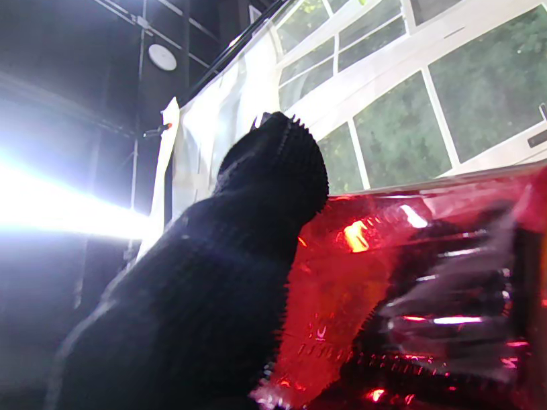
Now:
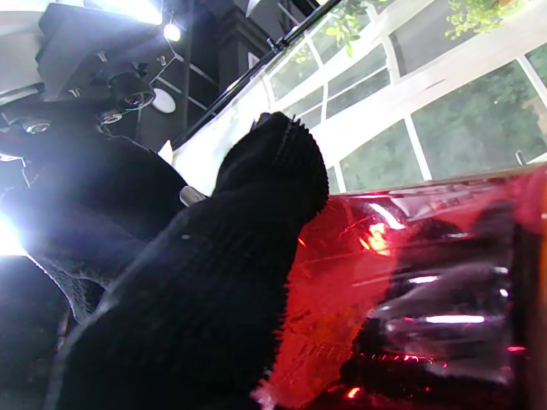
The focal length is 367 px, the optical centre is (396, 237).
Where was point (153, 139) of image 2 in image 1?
[157, 98]
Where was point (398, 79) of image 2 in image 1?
[414, 28]
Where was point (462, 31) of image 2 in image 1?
out of view
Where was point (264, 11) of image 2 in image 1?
out of view
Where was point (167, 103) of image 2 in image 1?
[168, 60]
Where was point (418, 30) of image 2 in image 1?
out of view
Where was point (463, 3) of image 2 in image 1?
out of view
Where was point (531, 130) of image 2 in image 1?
out of view
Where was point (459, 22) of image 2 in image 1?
out of view
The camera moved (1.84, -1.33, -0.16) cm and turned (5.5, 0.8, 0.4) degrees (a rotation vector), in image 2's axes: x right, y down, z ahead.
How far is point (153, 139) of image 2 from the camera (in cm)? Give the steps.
Match in image 1: (157, 98)
Lens distortion: small
Corrected for the turn = (157, 98) rotated by (-5.5, -0.8, -0.4) degrees = (156, 138)
Parallax in x = 156 - 153 = 3 px, too small to triangulate
Estimated depth: about 256.2 cm
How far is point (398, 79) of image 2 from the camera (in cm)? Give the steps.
Match in image 1: (414, 28)
Lens distortion: small
Corrected for the turn = (414, 28) rotated by (-5.5, -0.8, -0.4) degrees = (407, 72)
Parallax in x = 407 - 398 = 9 px, too small to triangulate
Estimated depth: about 74.2 cm
